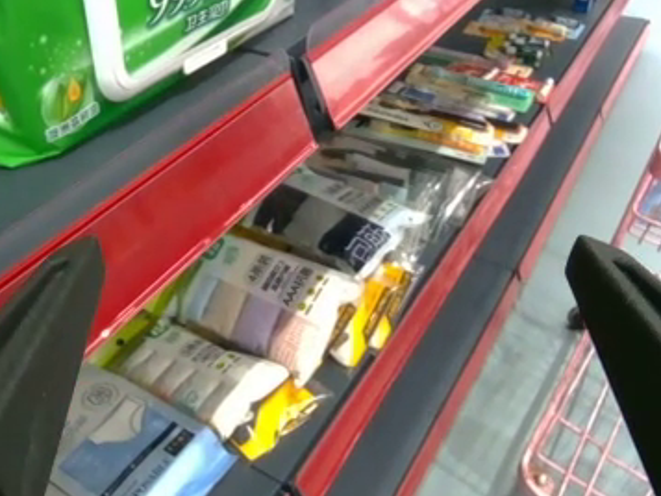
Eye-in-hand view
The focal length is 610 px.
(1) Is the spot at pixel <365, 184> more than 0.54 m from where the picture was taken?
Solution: yep
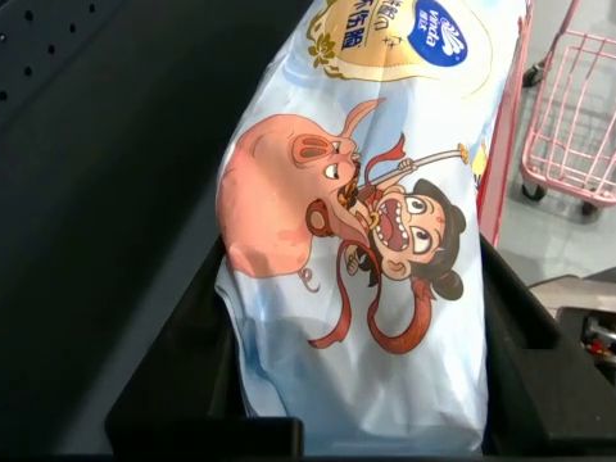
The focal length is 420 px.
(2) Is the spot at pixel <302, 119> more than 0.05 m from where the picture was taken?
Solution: yep
